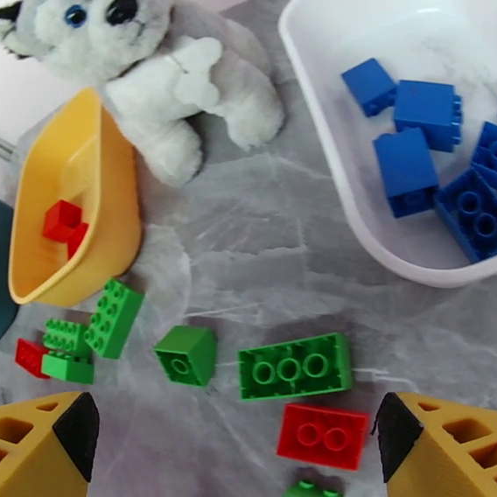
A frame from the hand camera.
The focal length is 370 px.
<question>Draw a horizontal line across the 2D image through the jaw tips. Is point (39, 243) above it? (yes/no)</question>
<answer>Yes.</answer>
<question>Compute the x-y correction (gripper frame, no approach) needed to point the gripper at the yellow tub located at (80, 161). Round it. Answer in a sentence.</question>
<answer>It's 0.20 m left and 0.04 m down in the gripper's frame.</answer>
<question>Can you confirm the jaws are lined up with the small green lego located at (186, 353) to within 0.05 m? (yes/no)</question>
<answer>No.</answer>
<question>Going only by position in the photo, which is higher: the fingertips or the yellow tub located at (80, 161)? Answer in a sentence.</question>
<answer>In the photo, the yellow tub located at (80, 161) appears higher than the fingertips.</answer>
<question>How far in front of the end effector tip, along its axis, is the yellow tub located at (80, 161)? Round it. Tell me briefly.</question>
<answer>0.38 m or so.</answer>
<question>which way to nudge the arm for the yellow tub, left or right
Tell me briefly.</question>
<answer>The yellow tub? left.</answer>
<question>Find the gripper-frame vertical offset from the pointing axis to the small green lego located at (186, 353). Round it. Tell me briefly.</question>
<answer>It's 0.08 m down.</answer>
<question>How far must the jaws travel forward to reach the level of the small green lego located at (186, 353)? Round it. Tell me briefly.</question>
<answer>0.11 m more.</answer>
